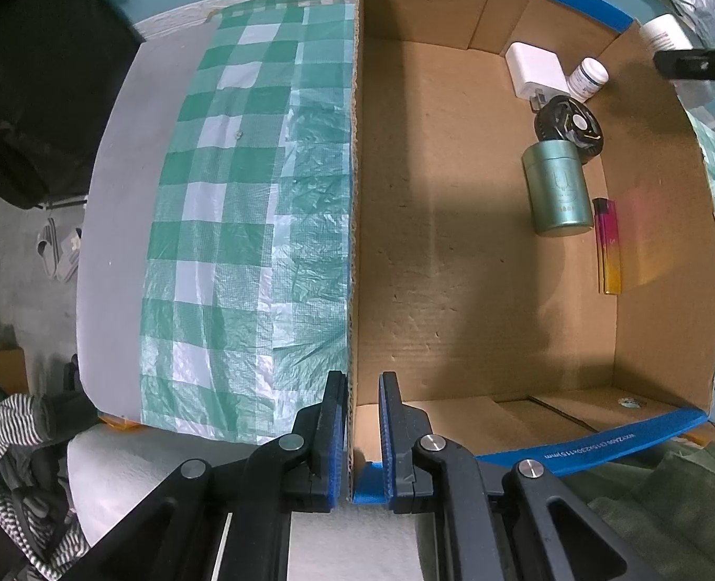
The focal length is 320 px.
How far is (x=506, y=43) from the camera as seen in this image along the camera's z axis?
0.197 m

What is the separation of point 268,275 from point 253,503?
0.168 meters

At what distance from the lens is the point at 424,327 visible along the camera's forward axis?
0.206 m

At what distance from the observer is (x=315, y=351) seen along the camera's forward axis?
0.207 meters

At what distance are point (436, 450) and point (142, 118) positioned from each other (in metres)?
0.331

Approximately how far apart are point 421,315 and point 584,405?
0.135 m

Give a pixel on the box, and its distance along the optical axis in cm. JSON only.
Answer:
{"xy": [468, 259], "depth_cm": 20.8}

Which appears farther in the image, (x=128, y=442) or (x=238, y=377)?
(x=128, y=442)

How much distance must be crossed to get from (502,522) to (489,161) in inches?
8.88

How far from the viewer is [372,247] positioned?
208 millimetres

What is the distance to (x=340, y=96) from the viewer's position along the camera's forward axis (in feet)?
0.707

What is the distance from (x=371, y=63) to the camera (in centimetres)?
21.5

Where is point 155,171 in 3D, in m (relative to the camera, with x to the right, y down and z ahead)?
(-0.167, -0.099, 0.214)

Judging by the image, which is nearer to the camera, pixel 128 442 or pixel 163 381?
pixel 163 381

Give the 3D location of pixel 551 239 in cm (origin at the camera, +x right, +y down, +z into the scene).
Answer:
(14.6, -3.9, 20.8)

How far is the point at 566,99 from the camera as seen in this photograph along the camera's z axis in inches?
7.32

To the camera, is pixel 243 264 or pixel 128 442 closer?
pixel 243 264

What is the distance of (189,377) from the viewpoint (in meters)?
0.206
